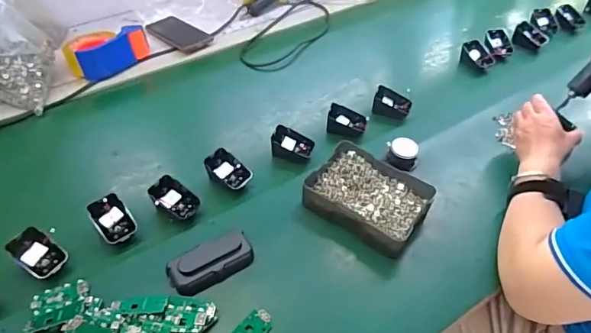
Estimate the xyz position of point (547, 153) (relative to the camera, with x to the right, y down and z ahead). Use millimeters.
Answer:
(361, -18, 643)

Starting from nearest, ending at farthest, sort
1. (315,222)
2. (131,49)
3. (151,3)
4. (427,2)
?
(315,222) < (131,49) < (151,3) < (427,2)

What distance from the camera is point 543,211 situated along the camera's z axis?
0.569 m

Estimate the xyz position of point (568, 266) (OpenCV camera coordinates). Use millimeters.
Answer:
(292, 107, 482)

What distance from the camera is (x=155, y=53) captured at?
943mm

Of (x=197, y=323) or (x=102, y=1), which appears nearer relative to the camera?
(x=197, y=323)

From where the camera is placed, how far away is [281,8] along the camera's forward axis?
108.4 cm

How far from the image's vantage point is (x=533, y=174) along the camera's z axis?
0.623 metres

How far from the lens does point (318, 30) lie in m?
1.031

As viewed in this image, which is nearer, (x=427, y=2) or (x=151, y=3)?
(x=151, y=3)

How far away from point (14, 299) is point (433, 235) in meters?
0.543

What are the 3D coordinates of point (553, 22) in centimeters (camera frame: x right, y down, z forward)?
(59.2, -33.1, 103.4)

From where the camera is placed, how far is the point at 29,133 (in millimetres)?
800

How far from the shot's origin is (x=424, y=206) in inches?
24.83

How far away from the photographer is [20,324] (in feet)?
1.705

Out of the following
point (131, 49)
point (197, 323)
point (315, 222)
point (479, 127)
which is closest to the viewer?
point (197, 323)

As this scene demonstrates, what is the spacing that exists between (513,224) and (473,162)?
177 millimetres

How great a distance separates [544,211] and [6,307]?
664 mm

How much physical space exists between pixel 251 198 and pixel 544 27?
0.810 metres

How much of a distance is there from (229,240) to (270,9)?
0.688m

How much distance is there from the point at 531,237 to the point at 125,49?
2.562 ft

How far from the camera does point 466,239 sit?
0.628 metres

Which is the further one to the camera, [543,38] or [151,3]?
[151,3]
